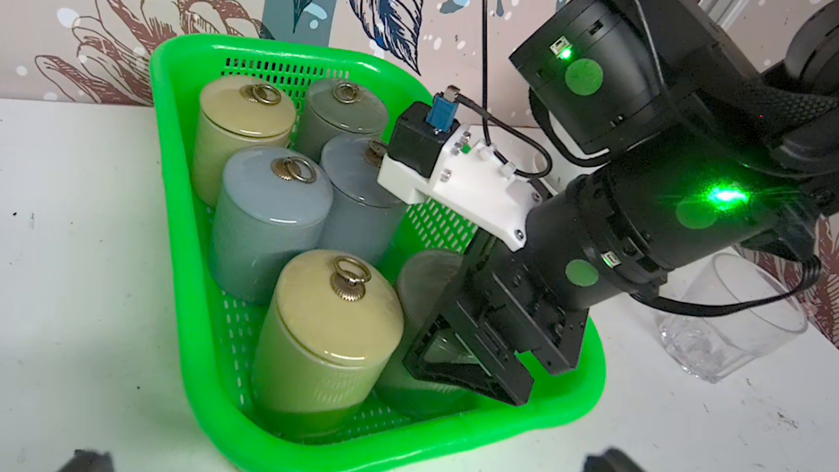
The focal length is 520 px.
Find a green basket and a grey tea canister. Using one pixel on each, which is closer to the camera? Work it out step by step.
Green basket: at (382, 438), depth ≈ 24.2 cm
Grey tea canister: at (275, 199), depth ≈ 34.9 cm
Compare the depths: 24.2 < 34.9
Answer: green basket
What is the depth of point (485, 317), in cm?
27.4
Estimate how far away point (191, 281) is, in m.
0.272
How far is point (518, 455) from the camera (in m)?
0.369
